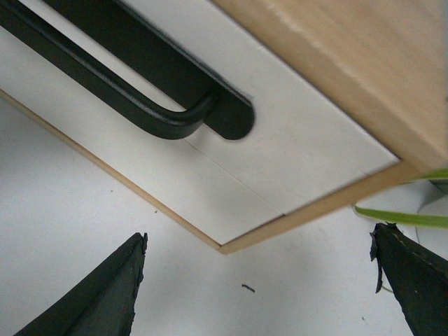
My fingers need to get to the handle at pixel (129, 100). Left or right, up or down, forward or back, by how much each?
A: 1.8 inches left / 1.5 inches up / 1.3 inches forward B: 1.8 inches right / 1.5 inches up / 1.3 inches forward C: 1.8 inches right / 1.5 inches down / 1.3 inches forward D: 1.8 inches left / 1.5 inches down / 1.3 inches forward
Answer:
A
